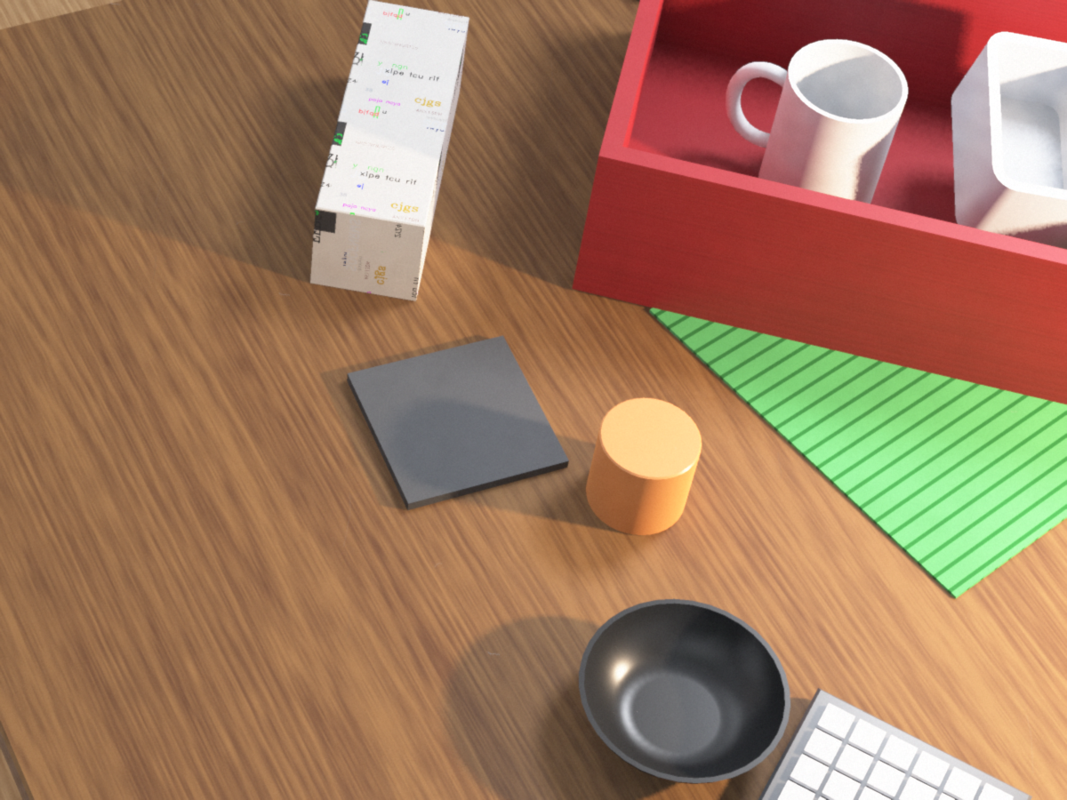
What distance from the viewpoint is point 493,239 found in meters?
1.462

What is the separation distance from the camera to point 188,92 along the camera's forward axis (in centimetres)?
151.4

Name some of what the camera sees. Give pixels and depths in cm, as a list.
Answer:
- cylinder (643,466): 128.6 cm
- tile (456,422): 135.4 cm

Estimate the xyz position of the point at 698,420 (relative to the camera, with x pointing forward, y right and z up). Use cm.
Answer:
(138.7, 10.2, -1.2)

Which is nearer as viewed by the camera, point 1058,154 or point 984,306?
point 984,306

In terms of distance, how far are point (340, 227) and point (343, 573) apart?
0.740ft

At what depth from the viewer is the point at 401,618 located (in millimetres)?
1268

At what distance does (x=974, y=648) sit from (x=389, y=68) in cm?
52.1

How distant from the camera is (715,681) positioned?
1262 millimetres

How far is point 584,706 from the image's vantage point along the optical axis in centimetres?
121.0

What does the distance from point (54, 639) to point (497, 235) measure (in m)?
0.411

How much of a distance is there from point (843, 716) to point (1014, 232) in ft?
1.207

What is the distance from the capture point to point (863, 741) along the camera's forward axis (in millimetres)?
1234

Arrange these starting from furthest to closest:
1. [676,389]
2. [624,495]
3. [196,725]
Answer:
[676,389]
[624,495]
[196,725]

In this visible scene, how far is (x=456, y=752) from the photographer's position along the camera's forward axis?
121.8 centimetres

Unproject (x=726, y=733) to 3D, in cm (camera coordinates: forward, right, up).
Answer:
(124.2, 10.7, -18.5)

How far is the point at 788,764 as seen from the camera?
1.222 m

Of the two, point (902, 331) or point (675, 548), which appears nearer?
point (675, 548)
